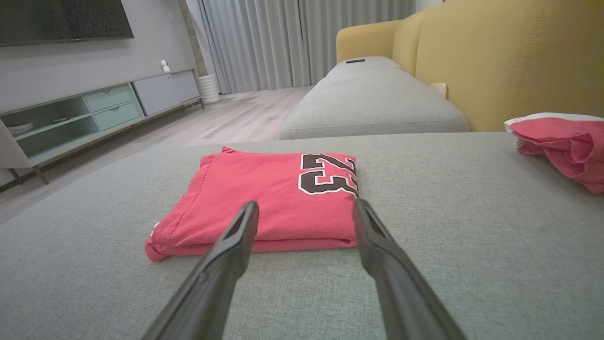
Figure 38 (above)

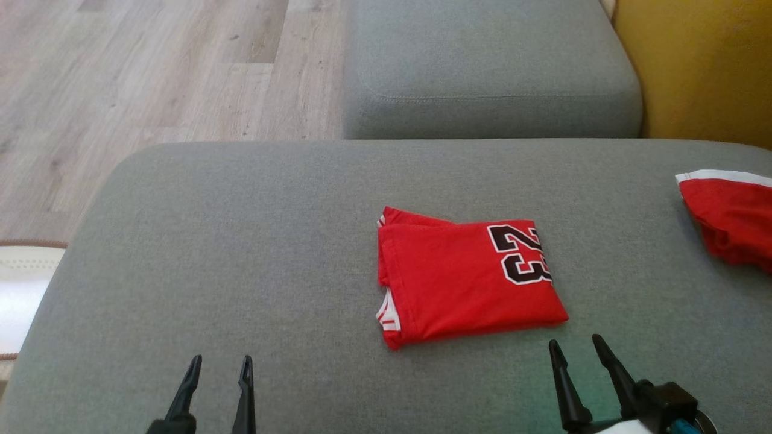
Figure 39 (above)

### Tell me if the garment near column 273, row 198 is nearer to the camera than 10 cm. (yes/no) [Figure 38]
no

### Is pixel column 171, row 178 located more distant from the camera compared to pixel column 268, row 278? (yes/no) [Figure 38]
yes

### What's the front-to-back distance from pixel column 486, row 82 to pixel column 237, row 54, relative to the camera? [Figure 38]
about 311.6 cm

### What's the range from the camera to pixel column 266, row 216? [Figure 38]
about 21.4 cm

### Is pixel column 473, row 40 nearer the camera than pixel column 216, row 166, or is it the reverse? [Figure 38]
pixel column 216, row 166

